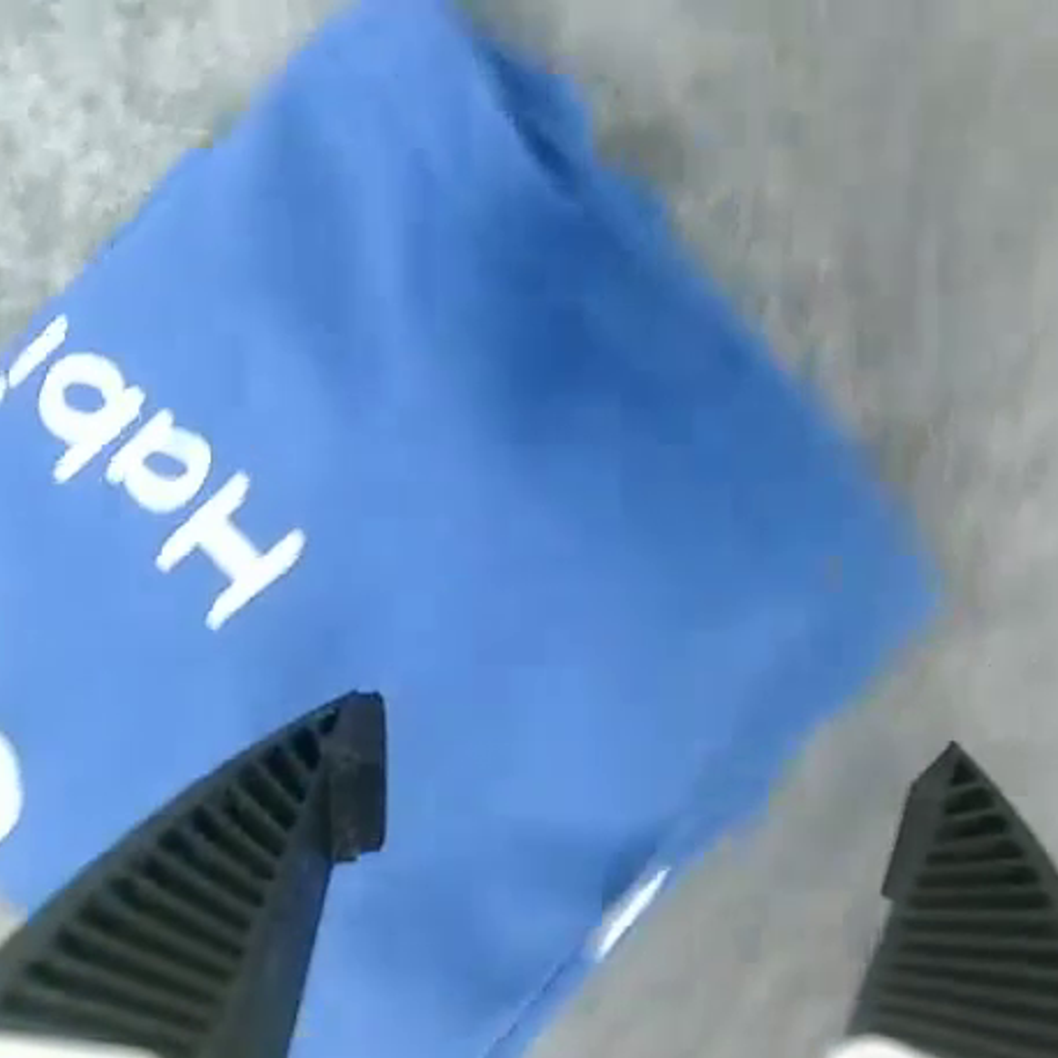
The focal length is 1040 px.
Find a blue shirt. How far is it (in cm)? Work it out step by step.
Location: (459, 464)
Edge pixels: (65, 290), (669, 872)
Apparent size = sqrt((669 - 65)**2 + (872 - 290)**2) = 839 px
Physical size ~ 15.7 cm
Distance from the camera = focal length * physical size / apparent size = 1040 * 15.7 / 839 = 19.5 cm
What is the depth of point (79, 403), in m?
0.192
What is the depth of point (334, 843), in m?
0.120
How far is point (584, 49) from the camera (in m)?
0.178
